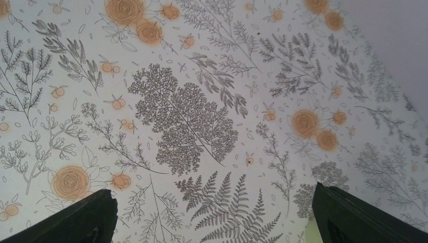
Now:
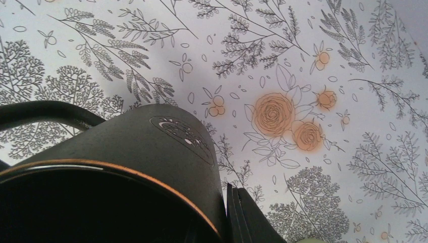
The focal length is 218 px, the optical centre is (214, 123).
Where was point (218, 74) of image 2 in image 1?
[272, 95]
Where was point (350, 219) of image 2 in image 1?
hidden
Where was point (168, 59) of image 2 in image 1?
[244, 84]
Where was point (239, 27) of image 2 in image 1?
[286, 68]
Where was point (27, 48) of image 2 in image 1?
[171, 71]
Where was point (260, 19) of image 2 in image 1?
[298, 65]
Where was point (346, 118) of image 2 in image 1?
[353, 131]
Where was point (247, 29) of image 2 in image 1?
[291, 70]
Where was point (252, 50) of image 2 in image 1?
[293, 83]
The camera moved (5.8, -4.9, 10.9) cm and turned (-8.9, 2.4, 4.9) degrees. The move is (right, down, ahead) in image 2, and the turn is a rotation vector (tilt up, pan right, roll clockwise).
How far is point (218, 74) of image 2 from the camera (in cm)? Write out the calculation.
Same point in image 1: (272, 95)
Lens distortion: small
Without the rotation = (272, 95) rotated by (8.9, -2.4, -4.9) degrees = (260, 55)
Parallax in x = 260 - 218 = 42 px
Pixels from centre = 260 - 214 = 46 px
Depth = (focal length · move right - pixels from centre · move ahead) / parallax = (218 · 5.8 - 46 · 10.9) / 42 = (1264.4 - 501.4) / 42 = 763 / 42 = 18.2 cm
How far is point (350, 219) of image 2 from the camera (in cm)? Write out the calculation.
Same point in image 1: hidden, so can't triangulate
Depth by eye ≈ 22.0 cm
